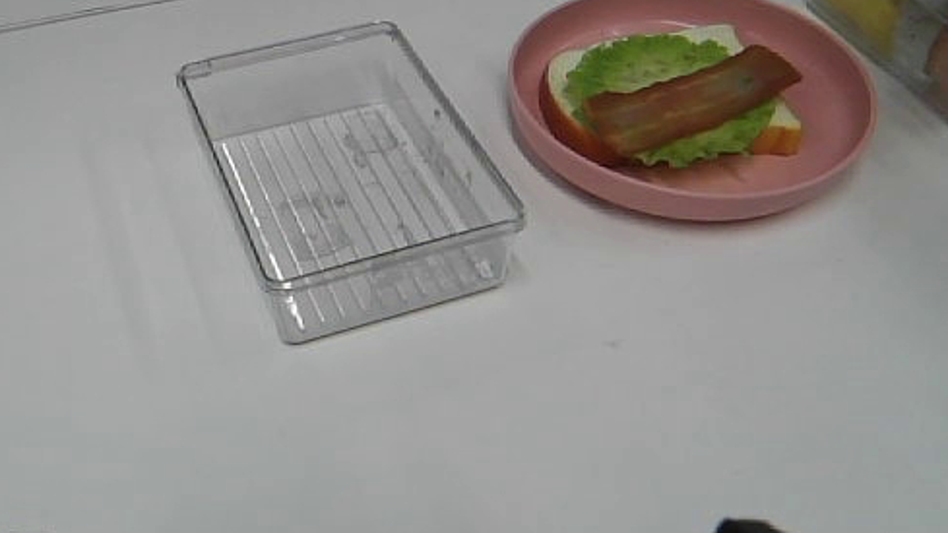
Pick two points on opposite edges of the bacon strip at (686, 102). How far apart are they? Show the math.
Actual size ≈ 12.3 cm
Edges: (595, 131), (793, 69)
Size in pixels = √((793 − 595)² + (131 − 69)²) = 207 px
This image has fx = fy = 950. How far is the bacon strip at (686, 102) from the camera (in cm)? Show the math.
Depth = focal length × actual size / size in pixels = 950 × 12.3 / 207 = 56.4 cm
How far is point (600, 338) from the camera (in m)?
0.474
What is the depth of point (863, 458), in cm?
42.6
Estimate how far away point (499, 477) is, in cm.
42.0
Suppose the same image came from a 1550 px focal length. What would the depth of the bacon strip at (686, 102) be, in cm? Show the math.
Depth = focal length × actual size / size in pixels = 1550 × 12.3 / 207 = 92.1 cm
